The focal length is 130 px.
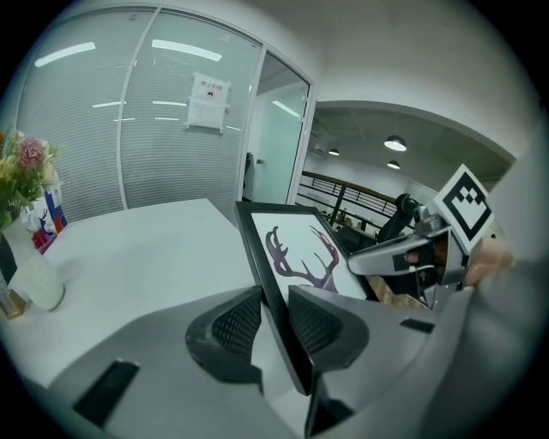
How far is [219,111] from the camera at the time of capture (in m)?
0.932

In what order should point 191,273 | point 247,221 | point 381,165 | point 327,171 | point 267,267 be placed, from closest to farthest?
point 267,267, point 247,221, point 191,273, point 381,165, point 327,171

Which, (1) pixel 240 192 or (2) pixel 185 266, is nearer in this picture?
(2) pixel 185 266

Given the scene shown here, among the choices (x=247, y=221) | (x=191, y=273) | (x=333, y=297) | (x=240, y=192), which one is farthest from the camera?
(x=240, y=192)

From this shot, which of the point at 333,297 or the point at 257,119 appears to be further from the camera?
the point at 257,119

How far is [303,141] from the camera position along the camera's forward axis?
180.1 centimetres

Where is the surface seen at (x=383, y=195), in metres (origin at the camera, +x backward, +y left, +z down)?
(-1.350, -1.397, -0.317)

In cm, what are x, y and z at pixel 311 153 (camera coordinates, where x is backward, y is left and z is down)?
(-595.7, -192.3, -337.6)

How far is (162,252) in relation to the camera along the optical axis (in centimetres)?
29.3

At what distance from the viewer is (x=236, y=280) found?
0.901ft

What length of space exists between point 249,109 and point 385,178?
19.756 feet

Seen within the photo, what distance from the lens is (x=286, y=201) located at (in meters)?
2.241

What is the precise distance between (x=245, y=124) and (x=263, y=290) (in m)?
1.528

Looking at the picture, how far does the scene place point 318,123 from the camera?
426.5 centimetres

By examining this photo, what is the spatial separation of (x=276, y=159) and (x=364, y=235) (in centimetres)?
188.7

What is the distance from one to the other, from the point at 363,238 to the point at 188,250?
1284 mm

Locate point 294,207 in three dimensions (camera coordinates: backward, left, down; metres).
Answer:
(-0.182, -0.030, -0.018)

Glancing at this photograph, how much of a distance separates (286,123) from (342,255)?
7.903ft

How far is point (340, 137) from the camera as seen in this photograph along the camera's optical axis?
4847 millimetres

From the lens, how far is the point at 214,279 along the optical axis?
264 mm

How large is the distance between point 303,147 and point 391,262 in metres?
2.136

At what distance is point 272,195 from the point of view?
2.454 meters
